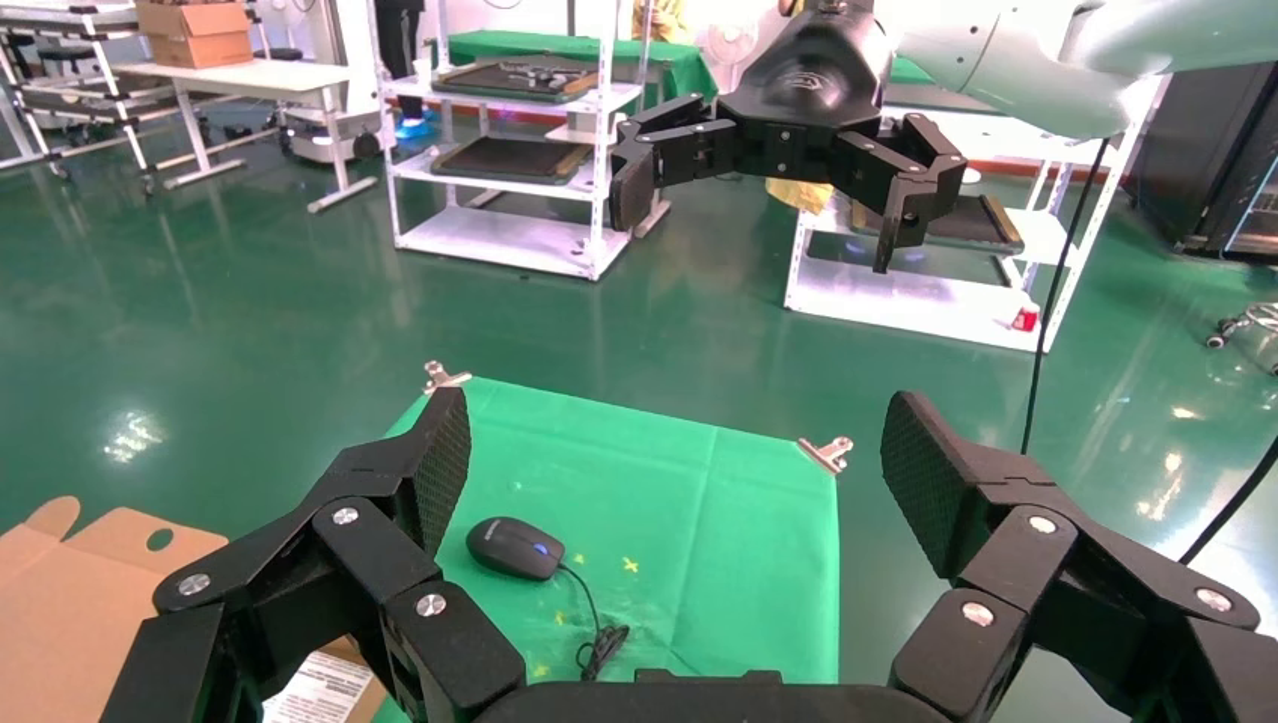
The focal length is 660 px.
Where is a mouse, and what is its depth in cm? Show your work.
Location: (513, 549)
Edge pixels: (471, 533), (559, 563)
Size in pixels = √((559 - 471)² + (563 - 533)²) = 93 px
Physical size ≈ 9.5 cm
Depth = focal length · physical size / size in pixels = 660 · 9.5 / 93 = 67.4 cm
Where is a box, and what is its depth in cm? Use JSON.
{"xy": [77, 580], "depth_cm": 63.6}
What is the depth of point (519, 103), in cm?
223.3
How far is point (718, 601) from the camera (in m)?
0.667
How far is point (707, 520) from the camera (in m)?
0.761
